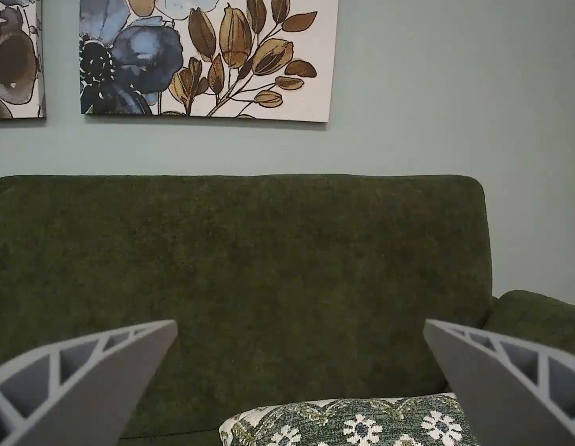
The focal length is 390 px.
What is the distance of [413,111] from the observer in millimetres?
1084

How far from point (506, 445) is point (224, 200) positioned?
633mm

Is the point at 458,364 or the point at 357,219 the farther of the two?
the point at 357,219

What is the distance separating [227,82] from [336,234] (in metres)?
0.492

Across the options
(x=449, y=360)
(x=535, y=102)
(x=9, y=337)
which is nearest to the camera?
(x=449, y=360)

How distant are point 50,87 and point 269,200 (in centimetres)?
62.5

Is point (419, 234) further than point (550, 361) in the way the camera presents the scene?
Yes

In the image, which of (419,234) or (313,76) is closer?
(419,234)

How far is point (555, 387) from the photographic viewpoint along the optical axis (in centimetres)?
7.2

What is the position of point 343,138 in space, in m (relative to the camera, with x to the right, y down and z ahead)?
(0.156, -0.235, 1.059)

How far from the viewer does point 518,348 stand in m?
0.081

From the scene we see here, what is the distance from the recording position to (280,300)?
0.662 m

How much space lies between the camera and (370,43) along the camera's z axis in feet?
3.275

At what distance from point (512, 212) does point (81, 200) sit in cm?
130.7

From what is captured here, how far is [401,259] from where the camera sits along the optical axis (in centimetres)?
72.3

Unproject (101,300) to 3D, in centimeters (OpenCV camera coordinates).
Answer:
(-29.7, 12.4, 59.9)

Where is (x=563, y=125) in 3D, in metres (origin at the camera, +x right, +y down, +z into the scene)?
(0.967, -0.344, 1.227)

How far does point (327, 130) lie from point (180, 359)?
70.1cm

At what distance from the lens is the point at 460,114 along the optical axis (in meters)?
1.123

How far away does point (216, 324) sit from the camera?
0.633 meters

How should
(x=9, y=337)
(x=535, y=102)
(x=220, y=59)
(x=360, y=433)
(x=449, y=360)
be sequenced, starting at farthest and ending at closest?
(x=535, y=102)
(x=220, y=59)
(x=9, y=337)
(x=360, y=433)
(x=449, y=360)

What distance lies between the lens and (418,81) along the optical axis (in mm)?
1062

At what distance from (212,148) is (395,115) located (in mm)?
524
